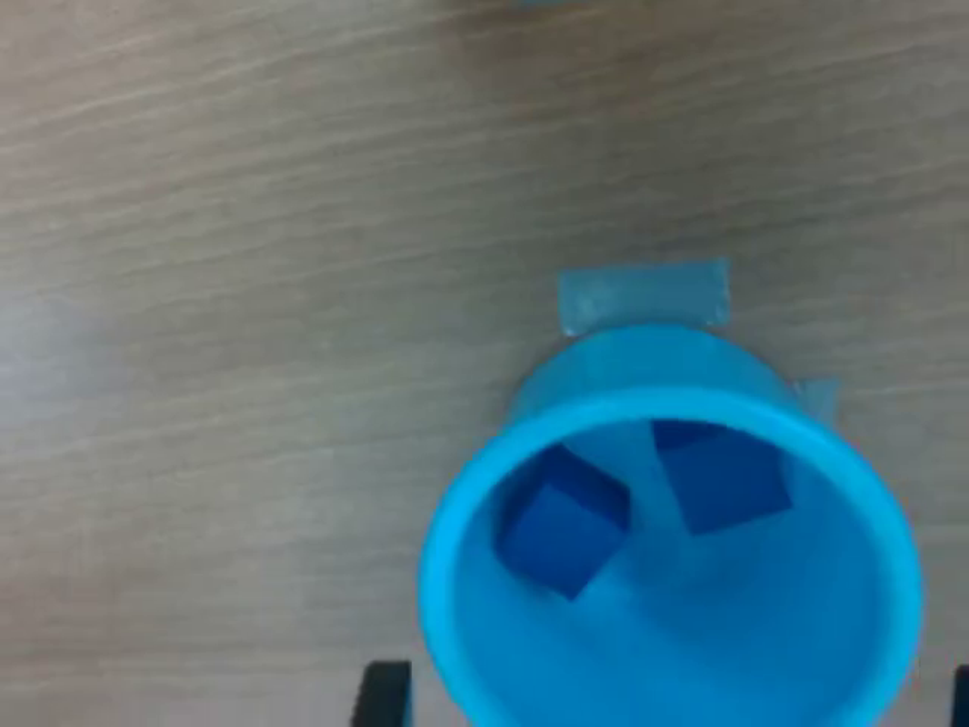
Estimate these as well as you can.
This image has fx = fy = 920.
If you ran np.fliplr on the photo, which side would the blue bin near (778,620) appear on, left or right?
left
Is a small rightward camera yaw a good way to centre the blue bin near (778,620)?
yes
